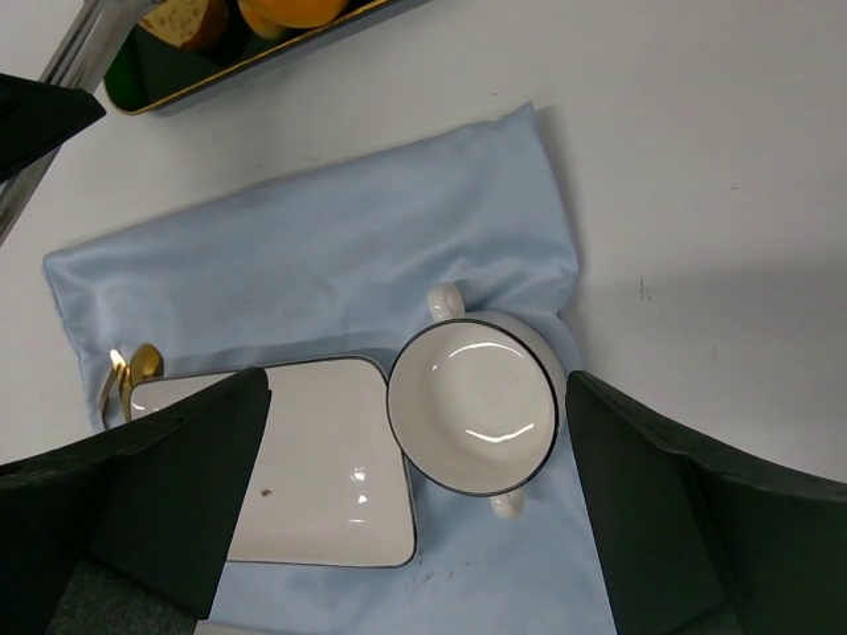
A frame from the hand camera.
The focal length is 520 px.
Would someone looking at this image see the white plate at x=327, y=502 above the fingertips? Nope.
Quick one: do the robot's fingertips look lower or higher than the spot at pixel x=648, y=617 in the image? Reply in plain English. The robot's fingertips are higher in the image.
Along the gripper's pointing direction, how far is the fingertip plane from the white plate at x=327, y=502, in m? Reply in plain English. The white plate at x=327, y=502 lies ahead of the gripper tips, along the gripper axis, by 0.061m.
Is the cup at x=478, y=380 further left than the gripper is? nope
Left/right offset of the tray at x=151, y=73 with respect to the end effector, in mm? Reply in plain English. The side offset from the fingertips to the tray at x=151, y=73 works out to 229mm left.
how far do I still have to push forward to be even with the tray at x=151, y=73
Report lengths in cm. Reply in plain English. Depth-wise, along the approach, the tray at x=151, y=73 lies in front of the fingers by 33.9cm.
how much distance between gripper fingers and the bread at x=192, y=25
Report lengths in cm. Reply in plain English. The straight-line distance between the gripper tips and the bread at x=192, y=25 is 36.2cm.
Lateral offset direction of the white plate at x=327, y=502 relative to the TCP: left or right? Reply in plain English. To grasp the white plate at x=327, y=502, the jaws have to slide left.
